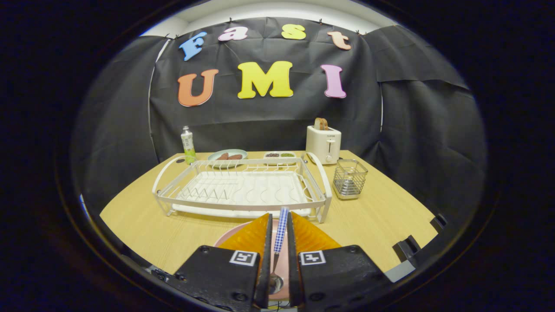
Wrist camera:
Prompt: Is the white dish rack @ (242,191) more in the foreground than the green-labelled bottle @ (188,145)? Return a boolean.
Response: True

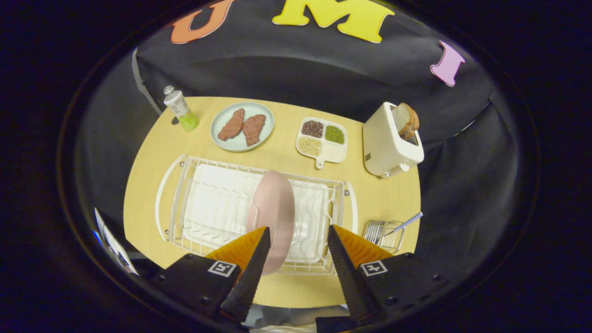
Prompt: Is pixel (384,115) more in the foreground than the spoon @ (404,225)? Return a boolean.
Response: False

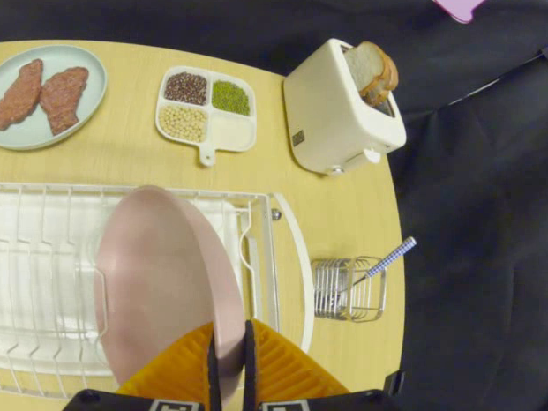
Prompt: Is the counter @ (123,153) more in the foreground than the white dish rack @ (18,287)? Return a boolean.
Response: False

